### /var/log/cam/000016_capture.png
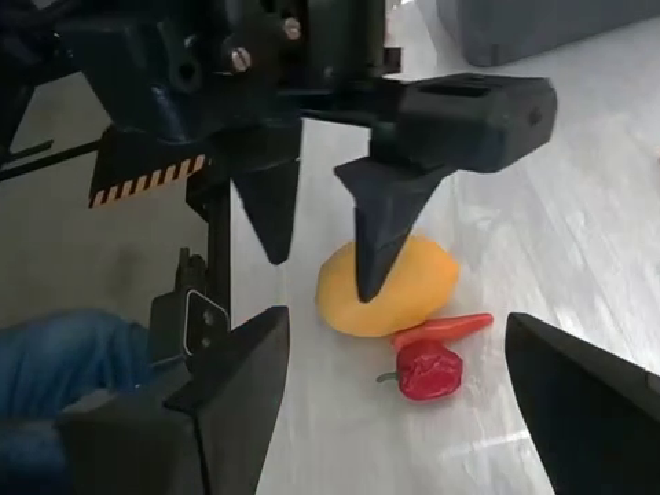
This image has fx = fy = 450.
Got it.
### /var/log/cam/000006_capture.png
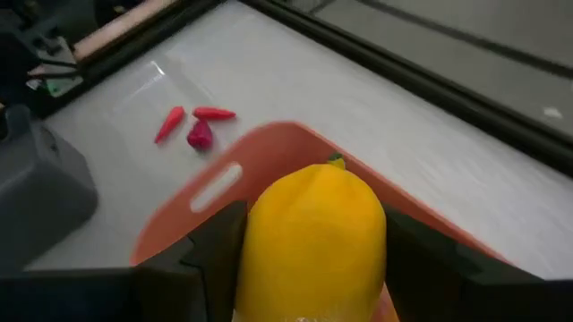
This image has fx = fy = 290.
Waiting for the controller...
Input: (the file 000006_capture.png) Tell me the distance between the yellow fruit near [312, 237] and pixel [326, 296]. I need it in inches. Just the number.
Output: 0.6
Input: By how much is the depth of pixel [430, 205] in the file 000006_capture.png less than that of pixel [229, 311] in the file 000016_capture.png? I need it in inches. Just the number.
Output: 2.8
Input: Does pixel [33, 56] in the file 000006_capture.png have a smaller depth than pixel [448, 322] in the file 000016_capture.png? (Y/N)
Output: N.
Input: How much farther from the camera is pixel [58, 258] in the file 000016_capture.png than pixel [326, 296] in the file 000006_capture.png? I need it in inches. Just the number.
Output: 63.8
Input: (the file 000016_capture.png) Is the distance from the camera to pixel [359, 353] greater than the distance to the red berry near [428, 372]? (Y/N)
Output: Y.
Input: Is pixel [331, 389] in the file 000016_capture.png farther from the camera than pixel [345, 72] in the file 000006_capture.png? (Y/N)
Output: N.
